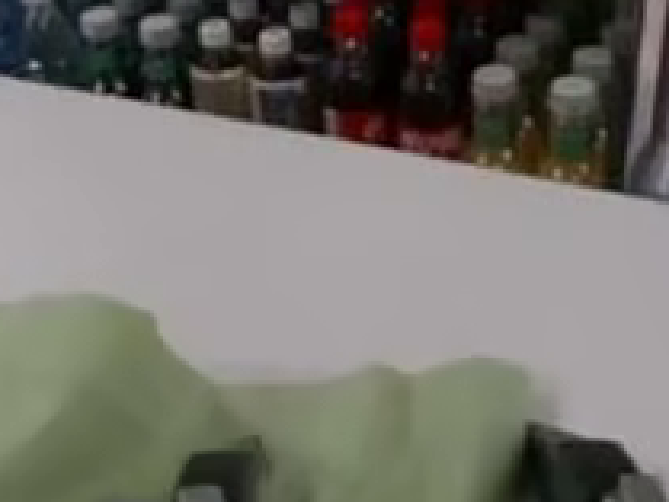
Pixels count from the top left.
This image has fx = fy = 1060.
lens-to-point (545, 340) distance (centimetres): 26.0
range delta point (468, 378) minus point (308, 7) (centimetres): -78.9
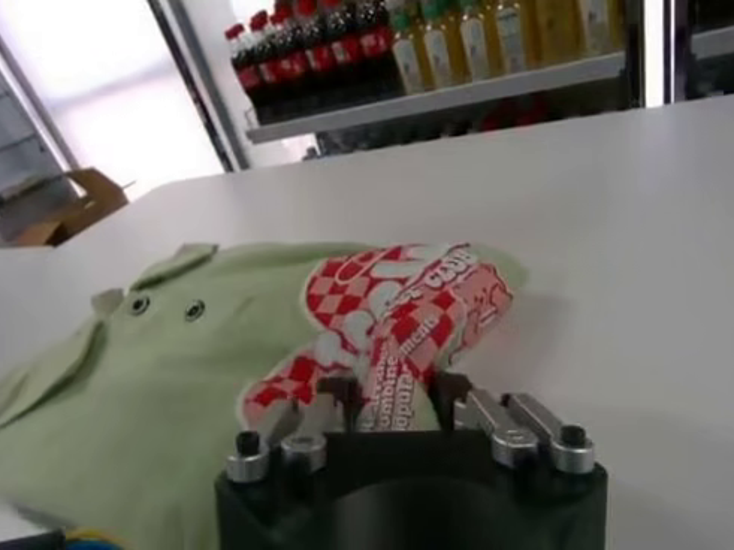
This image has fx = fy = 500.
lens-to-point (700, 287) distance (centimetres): 23.4
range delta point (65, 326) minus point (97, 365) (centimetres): 10.9
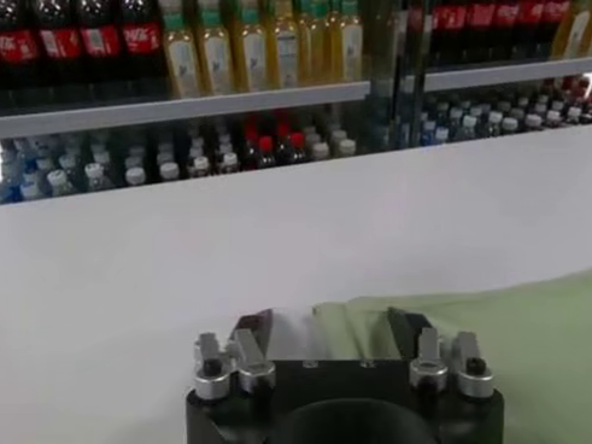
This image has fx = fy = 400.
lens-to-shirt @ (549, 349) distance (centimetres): 20.7
